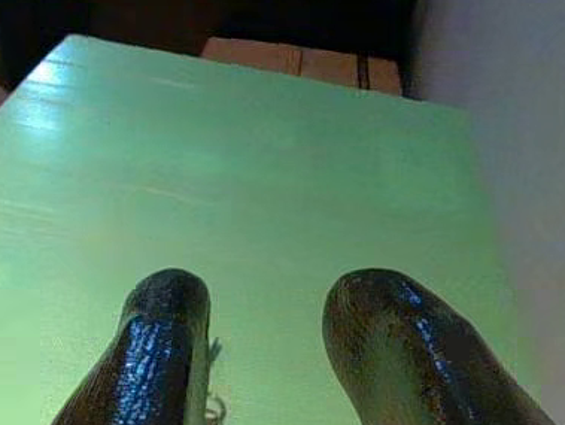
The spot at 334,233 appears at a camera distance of 465 mm.
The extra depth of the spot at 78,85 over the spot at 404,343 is 509 mm.
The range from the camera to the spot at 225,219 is 458 mm.
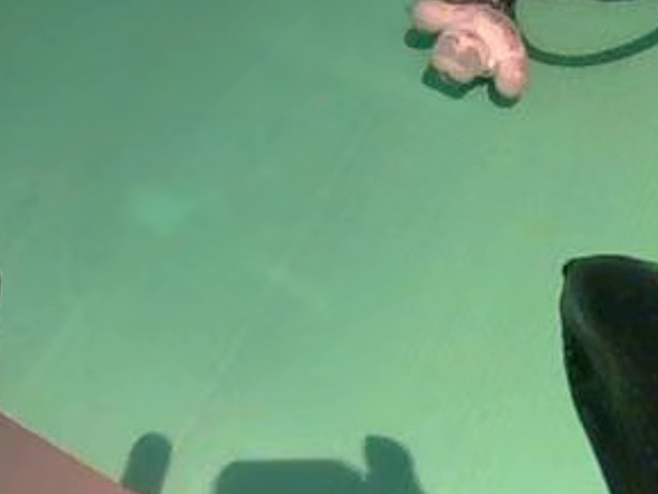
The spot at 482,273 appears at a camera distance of 329 mm.
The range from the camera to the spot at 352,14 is 388 mm.
